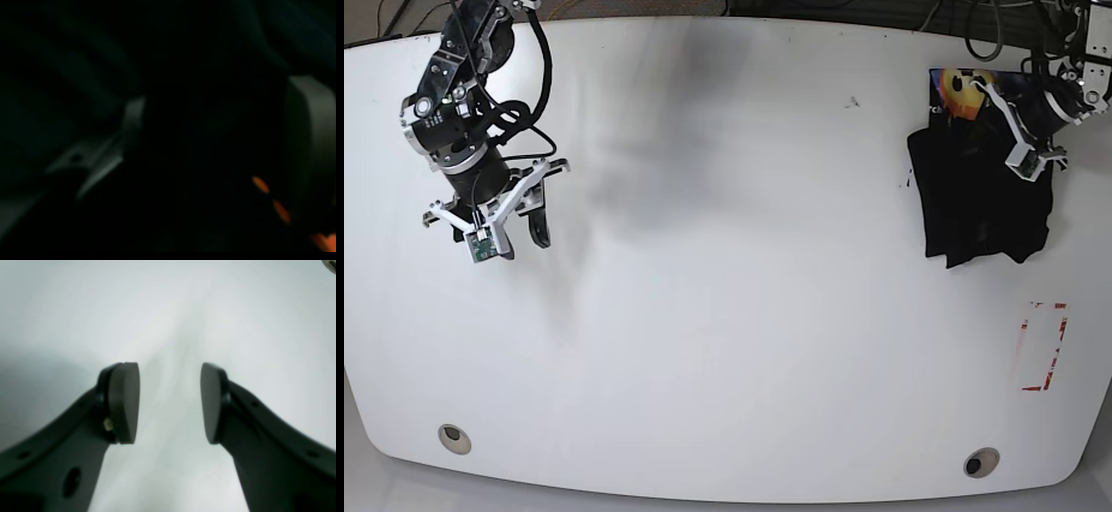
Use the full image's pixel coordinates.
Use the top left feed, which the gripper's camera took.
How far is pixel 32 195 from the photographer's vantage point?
0.247 ft

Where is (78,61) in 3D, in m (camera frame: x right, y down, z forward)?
(-0.028, -0.021, 0.125)

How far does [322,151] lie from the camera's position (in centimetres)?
7.8

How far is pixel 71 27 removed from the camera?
12.6 cm

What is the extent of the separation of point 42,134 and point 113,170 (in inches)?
1.90

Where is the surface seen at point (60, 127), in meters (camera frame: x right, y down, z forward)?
(-0.034, 0.000, 0.125)

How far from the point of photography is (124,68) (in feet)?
0.41

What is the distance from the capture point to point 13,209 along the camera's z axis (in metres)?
0.07

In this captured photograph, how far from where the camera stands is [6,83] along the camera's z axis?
0.425 ft

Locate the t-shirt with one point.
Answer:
(7, 17)

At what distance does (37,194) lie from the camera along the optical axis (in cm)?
7.6

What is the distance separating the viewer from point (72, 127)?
0.409 feet
